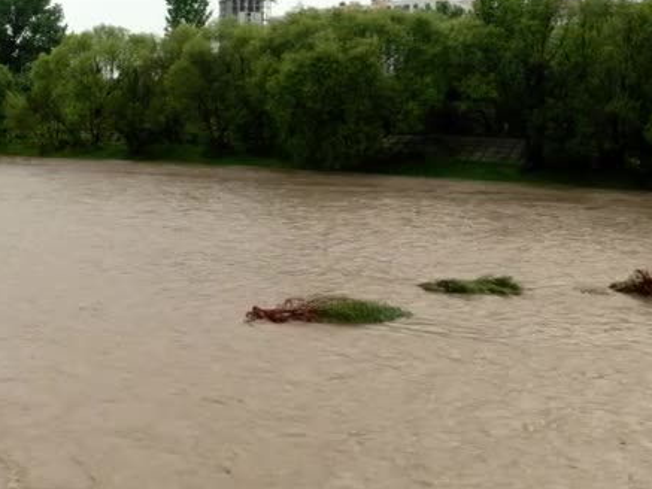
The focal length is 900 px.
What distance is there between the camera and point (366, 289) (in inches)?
755

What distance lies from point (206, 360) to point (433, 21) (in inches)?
1815

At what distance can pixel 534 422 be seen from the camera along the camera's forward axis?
443 inches

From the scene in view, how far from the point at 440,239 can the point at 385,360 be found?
1356cm

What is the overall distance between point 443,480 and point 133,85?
58.7 meters

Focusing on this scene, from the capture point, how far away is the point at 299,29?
189 feet

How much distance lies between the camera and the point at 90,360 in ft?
44.3

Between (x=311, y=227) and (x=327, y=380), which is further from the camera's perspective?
(x=311, y=227)

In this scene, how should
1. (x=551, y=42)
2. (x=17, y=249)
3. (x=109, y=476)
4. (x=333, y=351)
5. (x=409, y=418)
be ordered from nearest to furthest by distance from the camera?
1. (x=109, y=476)
2. (x=409, y=418)
3. (x=333, y=351)
4. (x=17, y=249)
5. (x=551, y=42)

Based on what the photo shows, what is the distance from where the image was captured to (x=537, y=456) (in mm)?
10154

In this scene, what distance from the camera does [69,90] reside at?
209 feet

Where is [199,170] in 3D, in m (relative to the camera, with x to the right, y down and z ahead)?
(-7.83, -4.56, 55.69)

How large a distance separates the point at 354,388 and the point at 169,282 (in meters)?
8.01

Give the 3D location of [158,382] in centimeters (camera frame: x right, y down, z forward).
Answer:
(-232, 191, 1251)

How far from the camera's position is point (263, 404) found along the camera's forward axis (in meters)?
11.7

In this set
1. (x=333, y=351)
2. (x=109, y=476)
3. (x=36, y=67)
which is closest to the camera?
(x=109, y=476)

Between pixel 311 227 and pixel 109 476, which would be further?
pixel 311 227

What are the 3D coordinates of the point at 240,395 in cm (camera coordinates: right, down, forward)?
(-114, 202, 1204)

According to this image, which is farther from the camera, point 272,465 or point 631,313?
point 631,313

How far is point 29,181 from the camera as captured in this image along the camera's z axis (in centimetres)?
4656

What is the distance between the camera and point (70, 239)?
25577 mm

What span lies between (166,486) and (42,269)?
41.9 feet

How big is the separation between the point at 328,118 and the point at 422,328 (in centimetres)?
3838
